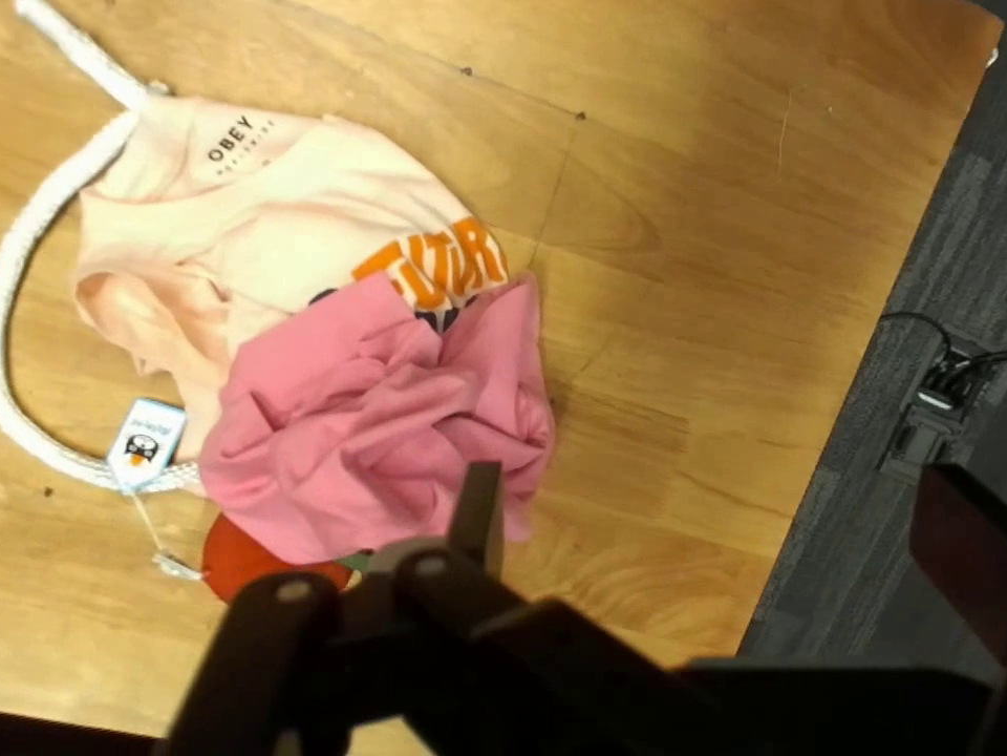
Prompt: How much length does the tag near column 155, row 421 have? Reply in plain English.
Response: It's about 0.054m long.

